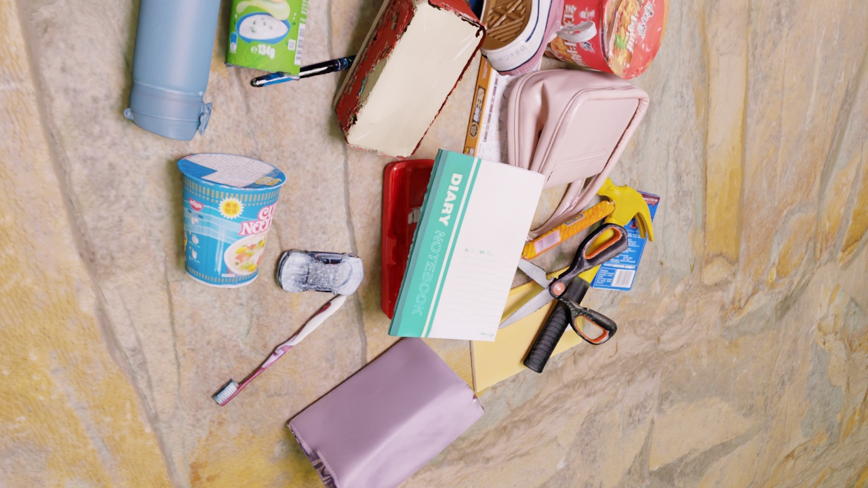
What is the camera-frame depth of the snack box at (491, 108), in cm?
76.3
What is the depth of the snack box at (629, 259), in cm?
95.5
